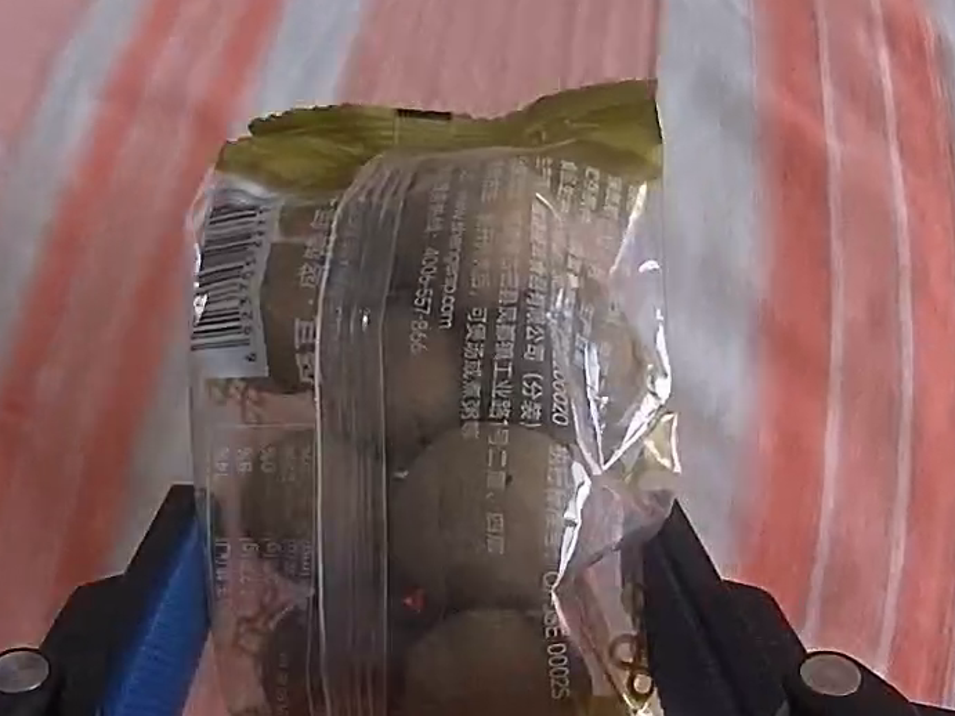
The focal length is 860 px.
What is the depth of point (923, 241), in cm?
16.1
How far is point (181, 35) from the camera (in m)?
0.237
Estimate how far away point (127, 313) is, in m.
0.200
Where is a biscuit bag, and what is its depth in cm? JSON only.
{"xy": [437, 458], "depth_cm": 9.5}
